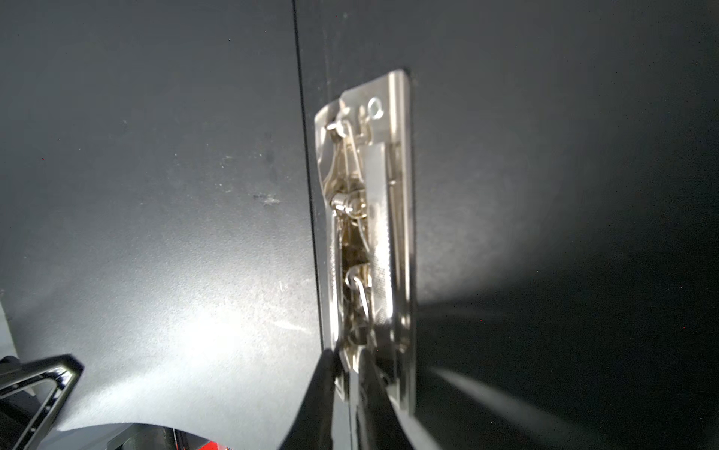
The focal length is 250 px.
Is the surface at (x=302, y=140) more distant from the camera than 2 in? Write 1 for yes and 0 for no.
1
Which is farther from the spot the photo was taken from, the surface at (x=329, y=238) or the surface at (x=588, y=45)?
the surface at (x=329, y=238)
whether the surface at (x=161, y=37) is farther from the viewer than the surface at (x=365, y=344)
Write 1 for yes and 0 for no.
1
